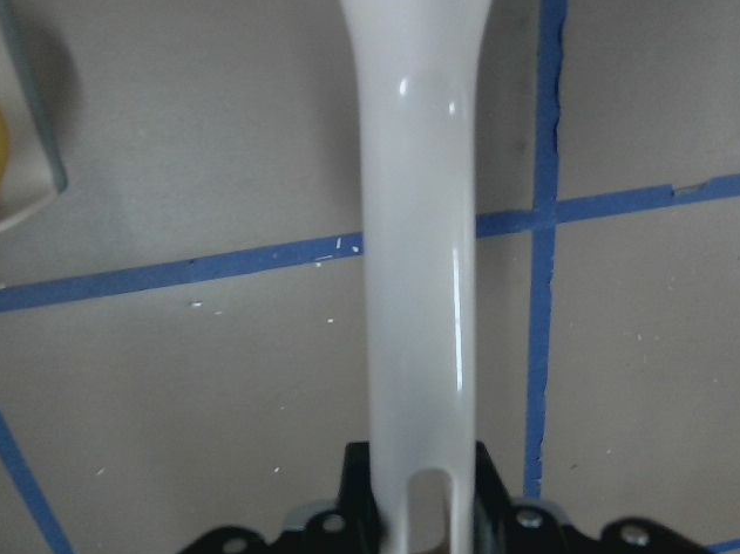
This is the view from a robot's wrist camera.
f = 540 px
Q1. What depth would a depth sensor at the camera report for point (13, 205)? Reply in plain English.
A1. Close to 18.2 centimetres.

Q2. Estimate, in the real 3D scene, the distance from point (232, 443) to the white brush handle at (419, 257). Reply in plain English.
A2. About 17.8 centimetres, straight-line.

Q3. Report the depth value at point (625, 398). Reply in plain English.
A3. I'd say 26.8 centimetres.

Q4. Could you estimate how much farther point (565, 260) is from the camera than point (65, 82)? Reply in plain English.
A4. The gap is 5.2 centimetres.

